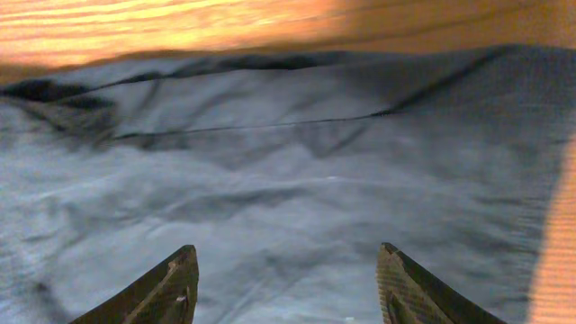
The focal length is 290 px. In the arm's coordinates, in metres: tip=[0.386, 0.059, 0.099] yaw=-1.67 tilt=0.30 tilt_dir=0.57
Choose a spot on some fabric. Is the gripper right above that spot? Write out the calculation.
Fabric: pixel (297, 171)
Spot straight below the gripper: (316, 180)
Error right in the picture ≈ -0.014 m
Error up in the picture ≈ 0.006 m
Picture right, in the arm's axes = (cos(yaw), sin(yaw)) = (cos(-1.67), sin(-1.67)) = (-0.099, -0.995)
Picture up, in the arm's axes = (-sin(yaw), cos(yaw)) = (0.995, -0.099)
Move = error right · picture right + error up · picture up = -0.014 · (-0.099, -0.995) + 0.006 · (0.995, -0.099) = (0.007, 0.013) m
Target = tip + move = (0.386, 0.059) + (0.007, 0.013) = (0.393, 0.072) m
Length of the move = √(0.007² + 0.013²) = 0.015 m
Lined up (within 0.02 m)? 0.015 < 0.02, so yes
